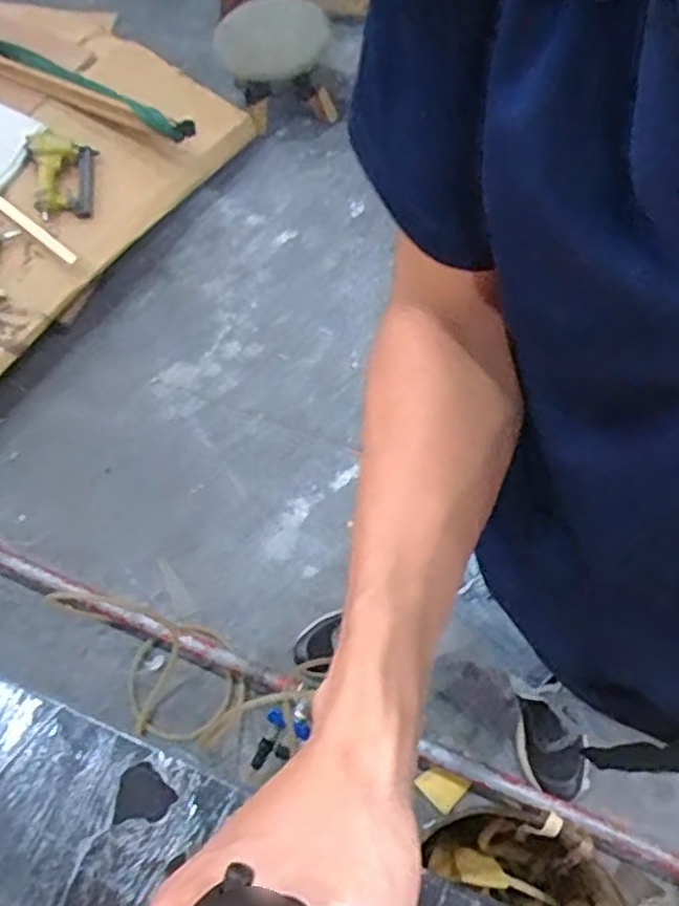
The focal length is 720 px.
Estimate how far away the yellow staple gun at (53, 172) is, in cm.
156.9
